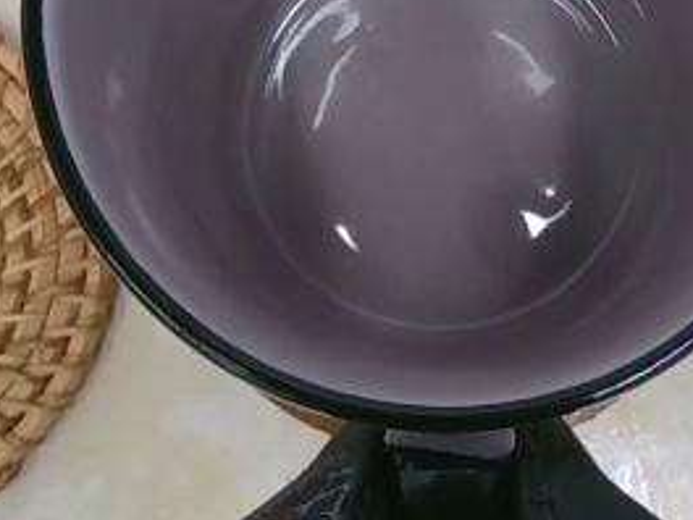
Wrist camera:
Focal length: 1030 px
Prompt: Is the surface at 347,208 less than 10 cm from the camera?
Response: No

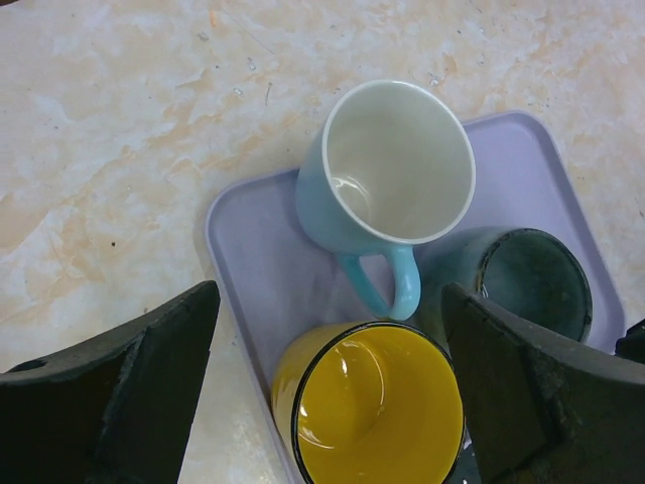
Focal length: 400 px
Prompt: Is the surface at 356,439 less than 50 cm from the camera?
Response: Yes

